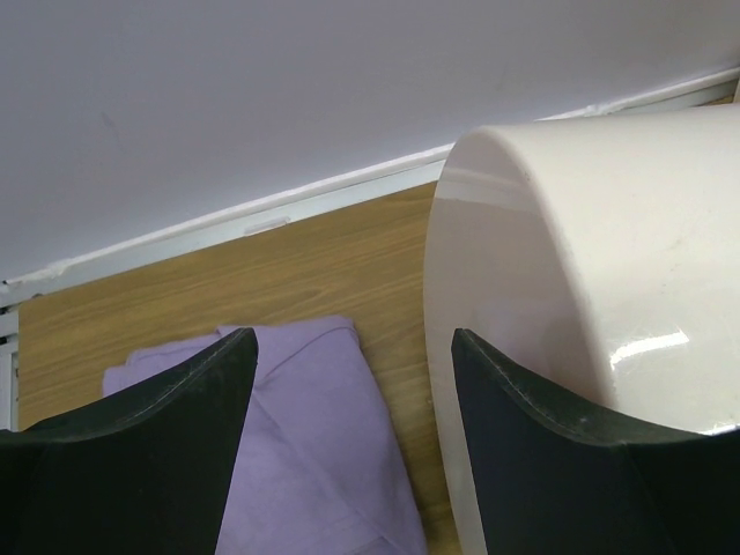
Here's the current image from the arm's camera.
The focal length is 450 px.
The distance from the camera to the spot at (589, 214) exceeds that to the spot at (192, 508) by 0.9 in.
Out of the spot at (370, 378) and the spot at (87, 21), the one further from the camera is the spot at (370, 378).
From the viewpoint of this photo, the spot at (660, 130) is 5.6 in away.
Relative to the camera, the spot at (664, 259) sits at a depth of 4.4 in.
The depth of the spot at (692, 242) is 4.5 in.
